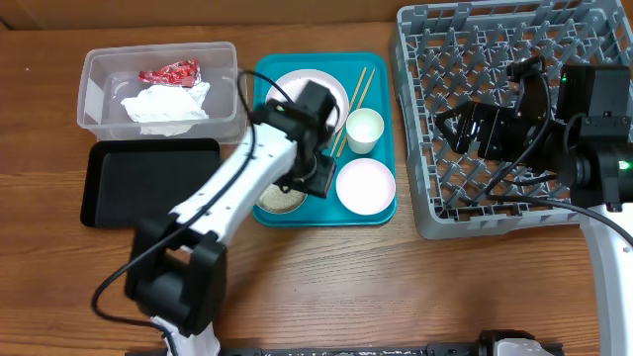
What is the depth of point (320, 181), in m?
0.736
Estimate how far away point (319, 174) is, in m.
0.740
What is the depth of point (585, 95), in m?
0.466
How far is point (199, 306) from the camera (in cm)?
44.7
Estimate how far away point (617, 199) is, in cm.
40.7
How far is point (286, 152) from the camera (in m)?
0.554
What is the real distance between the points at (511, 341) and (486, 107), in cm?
35.0
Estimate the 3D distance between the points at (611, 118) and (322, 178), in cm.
40.7
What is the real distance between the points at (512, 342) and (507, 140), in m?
0.305
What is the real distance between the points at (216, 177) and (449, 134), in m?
0.314
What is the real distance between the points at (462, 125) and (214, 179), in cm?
31.1
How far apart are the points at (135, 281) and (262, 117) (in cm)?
24.0
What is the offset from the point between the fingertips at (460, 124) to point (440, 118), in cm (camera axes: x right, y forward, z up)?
-4.0, -3.8, 0.4
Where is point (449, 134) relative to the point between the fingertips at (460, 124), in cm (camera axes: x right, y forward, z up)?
-3.3, -5.6, -2.1
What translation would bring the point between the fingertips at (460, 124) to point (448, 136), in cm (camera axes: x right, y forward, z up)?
-3.6, -6.3, -2.5
